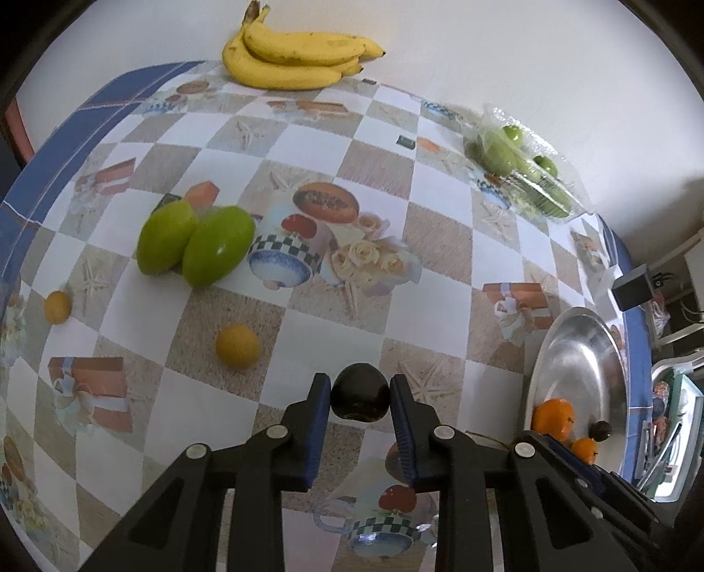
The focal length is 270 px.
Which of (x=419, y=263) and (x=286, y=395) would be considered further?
(x=419, y=263)

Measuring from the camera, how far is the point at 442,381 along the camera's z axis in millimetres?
179

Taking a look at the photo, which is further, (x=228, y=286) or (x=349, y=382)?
(x=228, y=286)

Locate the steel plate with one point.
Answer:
(585,352)

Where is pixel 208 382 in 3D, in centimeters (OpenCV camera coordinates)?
(-9.0, 4.4, 14.2)

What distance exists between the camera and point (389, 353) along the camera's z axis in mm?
176

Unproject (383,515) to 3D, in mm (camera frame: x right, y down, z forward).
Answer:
(17, 133, 137)

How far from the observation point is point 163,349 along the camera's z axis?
13.9 centimetres

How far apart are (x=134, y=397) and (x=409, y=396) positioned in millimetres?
167

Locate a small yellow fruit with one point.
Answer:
(57, 306)

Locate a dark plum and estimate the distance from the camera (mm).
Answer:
[360,398], 118 mm

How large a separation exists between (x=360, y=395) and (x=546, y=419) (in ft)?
0.55

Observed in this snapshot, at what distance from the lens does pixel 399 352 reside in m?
0.18

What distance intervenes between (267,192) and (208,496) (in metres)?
0.20

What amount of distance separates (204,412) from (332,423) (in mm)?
79

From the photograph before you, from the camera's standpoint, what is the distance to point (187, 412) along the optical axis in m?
0.13

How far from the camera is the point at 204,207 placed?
176 millimetres

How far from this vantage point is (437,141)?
27.4 centimetres

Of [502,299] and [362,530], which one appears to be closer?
[362,530]

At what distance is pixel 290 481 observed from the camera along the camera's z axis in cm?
6.6

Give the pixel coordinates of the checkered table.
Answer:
(307, 145)
